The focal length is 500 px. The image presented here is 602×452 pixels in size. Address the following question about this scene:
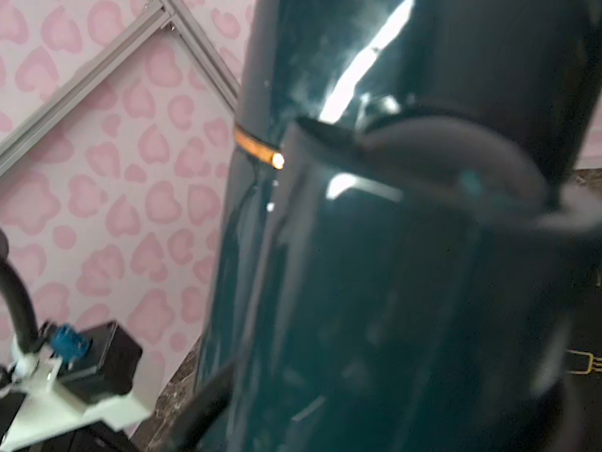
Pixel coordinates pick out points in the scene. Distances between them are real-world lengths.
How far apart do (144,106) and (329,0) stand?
848 millimetres

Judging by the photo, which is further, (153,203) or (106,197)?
(153,203)

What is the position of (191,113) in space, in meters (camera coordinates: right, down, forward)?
(-0.200, -0.192, 0.902)

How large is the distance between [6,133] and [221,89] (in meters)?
0.365

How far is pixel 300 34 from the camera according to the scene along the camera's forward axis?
61 millimetres

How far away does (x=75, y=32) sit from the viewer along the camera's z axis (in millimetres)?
762

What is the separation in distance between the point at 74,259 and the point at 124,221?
9.8cm

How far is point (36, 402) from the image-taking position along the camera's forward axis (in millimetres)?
256

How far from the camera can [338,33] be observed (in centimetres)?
5.8

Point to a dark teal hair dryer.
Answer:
(390, 246)

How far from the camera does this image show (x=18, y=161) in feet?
2.359

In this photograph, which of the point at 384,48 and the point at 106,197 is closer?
the point at 384,48

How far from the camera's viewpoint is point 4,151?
2.218 ft

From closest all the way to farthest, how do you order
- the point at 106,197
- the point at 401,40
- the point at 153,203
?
the point at 401,40 → the point at 106,197 → the point at 153,203

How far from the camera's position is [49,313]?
75.0 centimetres

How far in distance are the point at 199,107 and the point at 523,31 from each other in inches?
35.53

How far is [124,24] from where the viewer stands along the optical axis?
810mm

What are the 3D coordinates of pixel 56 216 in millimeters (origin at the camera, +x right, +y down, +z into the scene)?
(-379, -14, 756)
